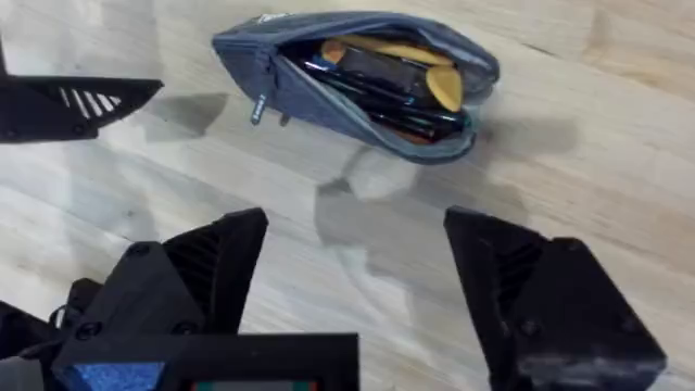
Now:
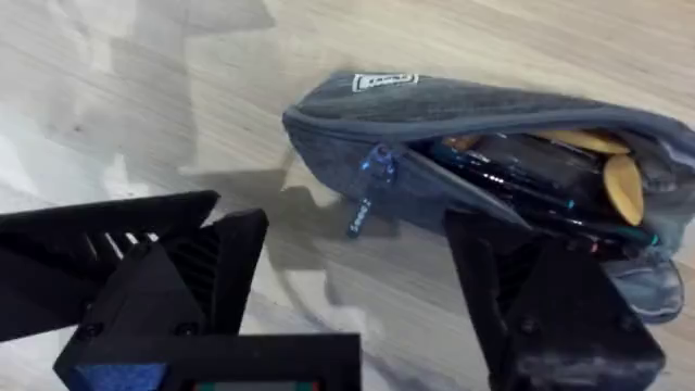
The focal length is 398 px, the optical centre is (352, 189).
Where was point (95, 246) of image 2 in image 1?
[81, 101]
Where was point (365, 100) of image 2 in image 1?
[262, 26]
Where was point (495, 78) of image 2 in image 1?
hidden
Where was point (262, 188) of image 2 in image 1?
[209, 106]
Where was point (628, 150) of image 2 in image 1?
[450, 62]
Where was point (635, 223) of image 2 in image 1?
[453, 110]
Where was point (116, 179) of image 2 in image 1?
hidden
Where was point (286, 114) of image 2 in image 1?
[213, 39]
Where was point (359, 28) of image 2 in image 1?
out of view
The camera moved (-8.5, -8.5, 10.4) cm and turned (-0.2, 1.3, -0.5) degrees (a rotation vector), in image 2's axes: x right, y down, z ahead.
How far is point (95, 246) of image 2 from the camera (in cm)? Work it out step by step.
Same point in image 1: (81, 101)
Lens distortion: small
With the camera's turn undone = (81, 101) rotated by (0.2, -1.3, 0.5) degrees = (68, 96)
Parallax in y = 96 - 246 = -150 px
Pixels from centre = 96 - 189 = -93 px
Depth = (focal length · move down - pixels from centre · move ahead) / parallax = (398 · (-8.5) - (-93) · 10.4) / (-150) = (-3383 - (-967.2)) / (-150) = -2415.8 / (-150) = 16.1 cm
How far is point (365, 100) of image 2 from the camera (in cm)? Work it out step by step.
Same point in image 1: (262, 26)
Lens distortion: small
With the camera's turn undone = (262, 26) rotated by (0.2, -1.3, 0.5) degrees = (254, 23)
Parallax in x = 254 - 365 = -111 px
Pixels from centre = 254 - 352 = -98 px
Depth = (focal length · move right - pixels from centre · move ahead) / parallax = (398 · (-8.5) - (-98) · 10.4) / (-111) = (-3383 - (-1019.2)) / (-111) = -2363.8 / (-111) = 21.3 cm
